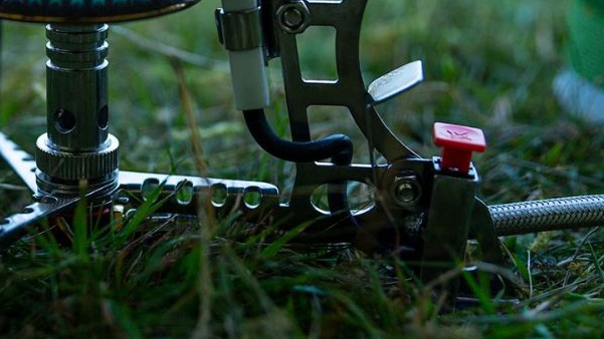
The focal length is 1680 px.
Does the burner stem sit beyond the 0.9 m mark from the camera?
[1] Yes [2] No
2
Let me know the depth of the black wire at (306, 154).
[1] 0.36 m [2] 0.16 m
1
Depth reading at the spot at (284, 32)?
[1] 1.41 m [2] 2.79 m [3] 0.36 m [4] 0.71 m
3
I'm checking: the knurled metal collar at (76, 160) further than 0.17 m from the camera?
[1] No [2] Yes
2
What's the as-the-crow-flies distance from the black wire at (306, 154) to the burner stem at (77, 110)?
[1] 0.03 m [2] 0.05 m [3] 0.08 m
2
